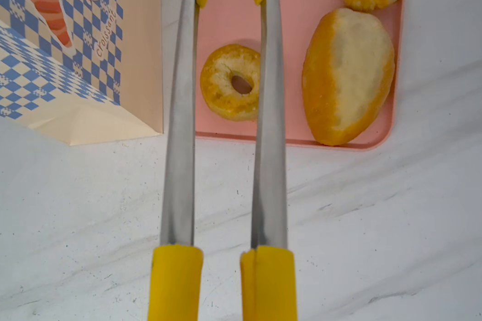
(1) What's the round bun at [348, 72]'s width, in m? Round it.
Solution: 0.09 meters wide.
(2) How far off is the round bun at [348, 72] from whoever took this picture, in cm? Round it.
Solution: 31 centimeters from the camera.
